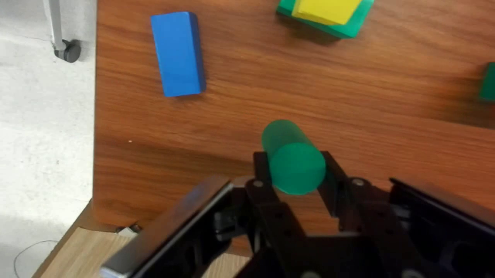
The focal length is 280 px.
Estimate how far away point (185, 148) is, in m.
0.261
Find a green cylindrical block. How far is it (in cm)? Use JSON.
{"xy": [296, 160], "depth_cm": 14.3}
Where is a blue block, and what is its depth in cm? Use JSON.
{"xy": [174, 26], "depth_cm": 19.9}
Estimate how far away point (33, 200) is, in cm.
114.9
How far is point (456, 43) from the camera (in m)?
0.222
